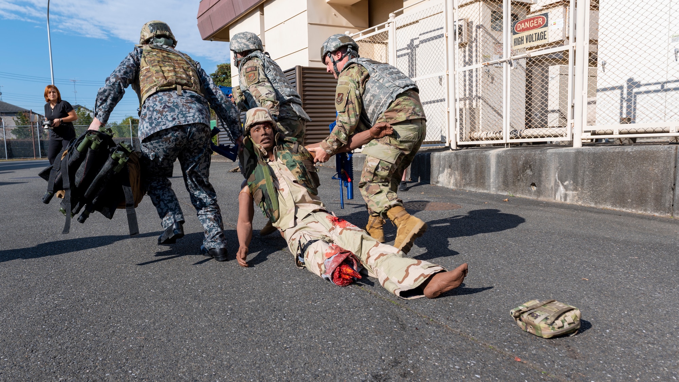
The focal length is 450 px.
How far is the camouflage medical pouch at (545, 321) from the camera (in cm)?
215.6
